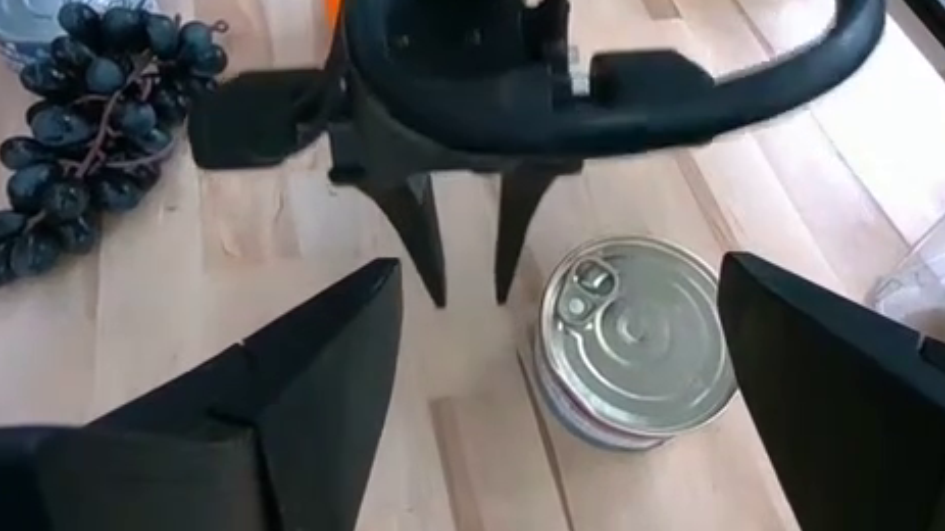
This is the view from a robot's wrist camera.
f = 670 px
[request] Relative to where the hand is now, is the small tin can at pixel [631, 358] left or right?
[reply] right
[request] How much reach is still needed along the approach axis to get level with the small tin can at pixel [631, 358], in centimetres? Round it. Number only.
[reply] 13
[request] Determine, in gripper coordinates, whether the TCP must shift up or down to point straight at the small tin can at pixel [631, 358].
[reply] down
